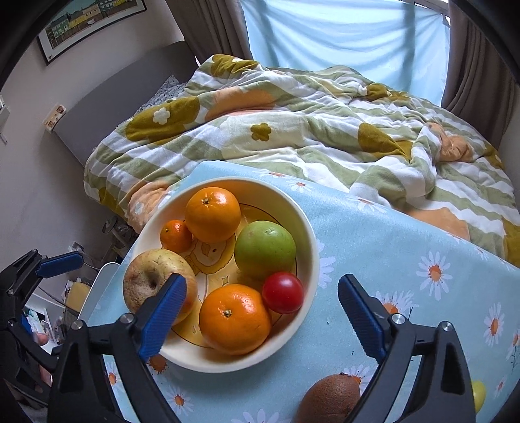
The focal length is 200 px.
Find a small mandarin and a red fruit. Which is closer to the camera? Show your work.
Small mandarin: pixel (175, 236), depth ~ 19.5 cm
Red fruit: pixel (283, 293), depth ~ 13.5 cm
Comparison: 13.5 < 19.5
Closer: red fruit
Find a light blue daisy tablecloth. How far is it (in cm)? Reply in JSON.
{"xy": [390, 244], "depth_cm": 17.8}
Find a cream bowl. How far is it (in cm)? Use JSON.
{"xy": [309, 234], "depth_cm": 16.5}
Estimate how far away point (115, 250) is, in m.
1.03
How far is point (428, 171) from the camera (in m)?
0.35
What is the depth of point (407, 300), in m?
0.14
